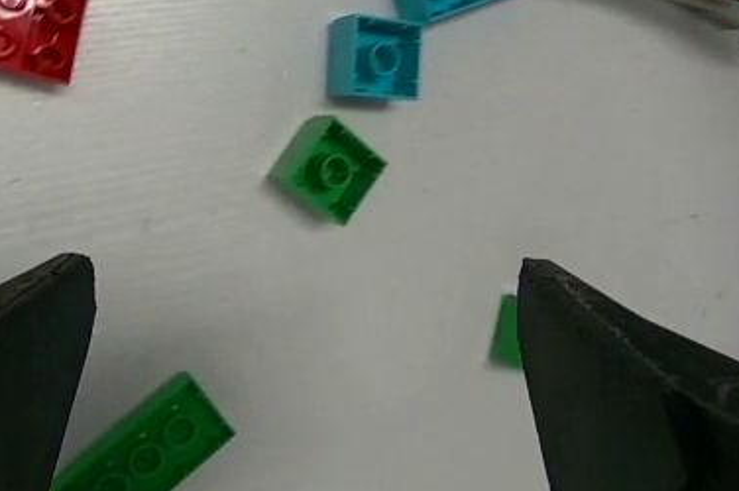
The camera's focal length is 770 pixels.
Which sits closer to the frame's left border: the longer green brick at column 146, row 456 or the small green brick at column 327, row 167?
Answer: the longer green brick
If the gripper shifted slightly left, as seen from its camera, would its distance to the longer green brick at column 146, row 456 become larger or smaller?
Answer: smaller
